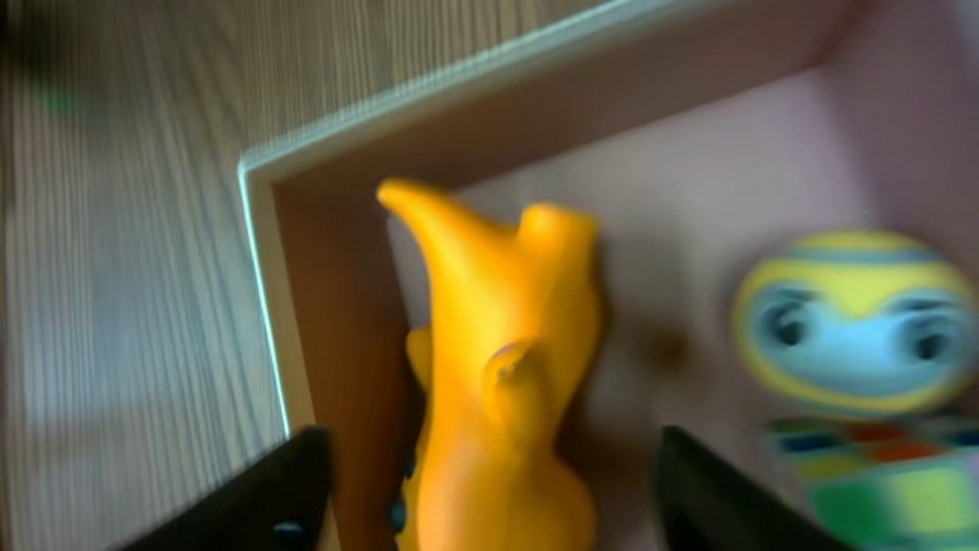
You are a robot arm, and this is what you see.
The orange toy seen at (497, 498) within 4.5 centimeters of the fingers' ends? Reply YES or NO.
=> NO
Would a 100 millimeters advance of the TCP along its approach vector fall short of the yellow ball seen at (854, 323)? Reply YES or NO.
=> NO
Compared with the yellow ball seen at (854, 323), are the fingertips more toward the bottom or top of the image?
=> Bottom
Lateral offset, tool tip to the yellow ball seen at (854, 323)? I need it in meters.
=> Right 0.10 meters
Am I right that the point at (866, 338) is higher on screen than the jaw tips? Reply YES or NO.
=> YES
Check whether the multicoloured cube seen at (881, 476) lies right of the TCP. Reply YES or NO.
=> YES
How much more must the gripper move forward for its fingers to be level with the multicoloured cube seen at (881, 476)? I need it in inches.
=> 1 inch
